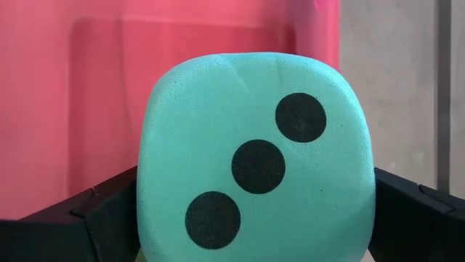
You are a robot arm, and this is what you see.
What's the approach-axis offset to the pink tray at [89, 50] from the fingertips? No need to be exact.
0.09 m.
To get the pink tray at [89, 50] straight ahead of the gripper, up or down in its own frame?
Up.
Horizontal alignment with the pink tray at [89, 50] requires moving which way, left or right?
Left.
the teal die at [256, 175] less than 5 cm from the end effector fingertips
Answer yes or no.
Yes.
